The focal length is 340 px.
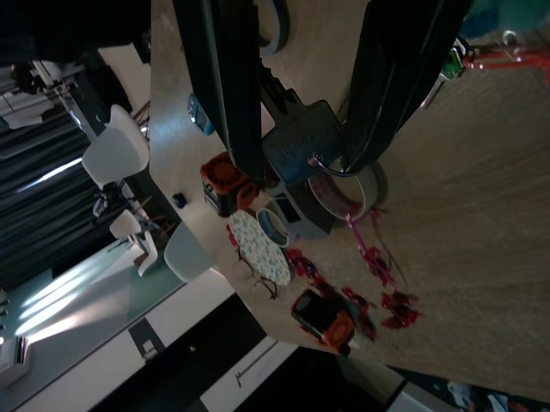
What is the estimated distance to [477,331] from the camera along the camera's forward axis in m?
0.35

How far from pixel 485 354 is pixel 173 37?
0.56 m

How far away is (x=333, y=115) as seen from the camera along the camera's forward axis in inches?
4.04

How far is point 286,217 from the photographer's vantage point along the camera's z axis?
438mm

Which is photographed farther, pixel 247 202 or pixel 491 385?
pixel 247 202

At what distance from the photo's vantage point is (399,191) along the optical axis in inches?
13.04

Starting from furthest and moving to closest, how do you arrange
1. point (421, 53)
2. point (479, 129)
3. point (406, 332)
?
point (406, 332), point (479, 129), point (421, 53)

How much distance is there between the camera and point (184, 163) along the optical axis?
2.459ft

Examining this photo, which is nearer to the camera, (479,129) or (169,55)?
(479,129)

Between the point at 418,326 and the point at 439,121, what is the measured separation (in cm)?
27.3

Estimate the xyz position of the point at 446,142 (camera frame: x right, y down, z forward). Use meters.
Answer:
(0.134, -0.054, 0.268)

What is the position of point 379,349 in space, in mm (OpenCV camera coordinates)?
(163, 217, 535)

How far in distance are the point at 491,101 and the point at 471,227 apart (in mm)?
110

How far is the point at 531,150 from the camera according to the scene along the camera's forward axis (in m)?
0.23

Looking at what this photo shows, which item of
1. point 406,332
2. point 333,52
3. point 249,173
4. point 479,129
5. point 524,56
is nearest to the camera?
point 249,173

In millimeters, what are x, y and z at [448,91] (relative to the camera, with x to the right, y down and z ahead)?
(124, -87, 245)

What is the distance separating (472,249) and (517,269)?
1.44 inches

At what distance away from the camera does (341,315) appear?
0.51 meters

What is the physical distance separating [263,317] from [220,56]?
91.8 cm

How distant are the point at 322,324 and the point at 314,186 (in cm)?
23.0

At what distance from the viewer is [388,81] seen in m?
0.07

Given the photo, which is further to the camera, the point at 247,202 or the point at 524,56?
the point at 247,202

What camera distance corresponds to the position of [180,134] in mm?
673
